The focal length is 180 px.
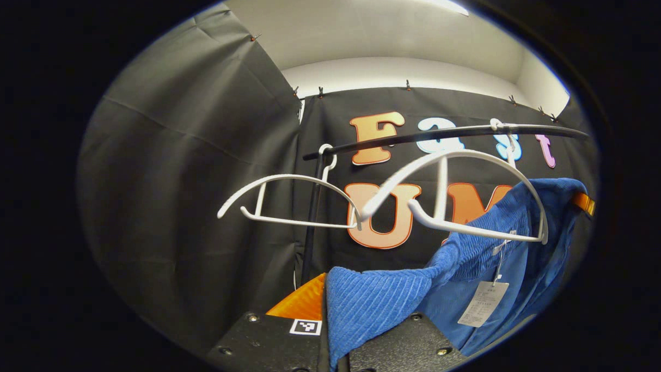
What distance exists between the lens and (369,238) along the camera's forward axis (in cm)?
70.7

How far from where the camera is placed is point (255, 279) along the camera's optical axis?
1.849 ft

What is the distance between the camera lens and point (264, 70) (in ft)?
1.951

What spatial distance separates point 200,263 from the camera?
1.151ft

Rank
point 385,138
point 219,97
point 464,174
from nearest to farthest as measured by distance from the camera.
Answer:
point 385,138 < point 219,97 < point 464,174

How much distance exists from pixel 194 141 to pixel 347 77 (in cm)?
162.0

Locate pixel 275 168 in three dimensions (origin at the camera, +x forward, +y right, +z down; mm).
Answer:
(747, -244, -91)

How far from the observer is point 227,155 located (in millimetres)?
487

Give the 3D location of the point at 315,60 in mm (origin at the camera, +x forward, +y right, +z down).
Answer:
(1538, -188, -1674)

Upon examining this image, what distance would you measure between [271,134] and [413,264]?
892 millimetres

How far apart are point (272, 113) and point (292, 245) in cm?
72.9

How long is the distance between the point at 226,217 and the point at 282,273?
44.7 cm

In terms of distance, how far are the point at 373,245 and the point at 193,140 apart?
2.583 feet

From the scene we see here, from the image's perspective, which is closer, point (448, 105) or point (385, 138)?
point (385, 138)

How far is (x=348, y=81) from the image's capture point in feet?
4.601

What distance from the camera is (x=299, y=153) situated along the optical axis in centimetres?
91.5

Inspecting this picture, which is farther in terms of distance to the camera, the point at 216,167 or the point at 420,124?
the point at 420,124

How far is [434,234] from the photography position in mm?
607

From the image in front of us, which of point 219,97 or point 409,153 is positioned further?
point 409,153

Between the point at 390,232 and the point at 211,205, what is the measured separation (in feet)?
2.210

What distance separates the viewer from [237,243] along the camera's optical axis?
515mm

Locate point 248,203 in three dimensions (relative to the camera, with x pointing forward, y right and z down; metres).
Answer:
(0.590, -0.303, 0.072)

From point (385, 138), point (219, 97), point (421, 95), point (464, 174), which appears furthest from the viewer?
point (421, 95)
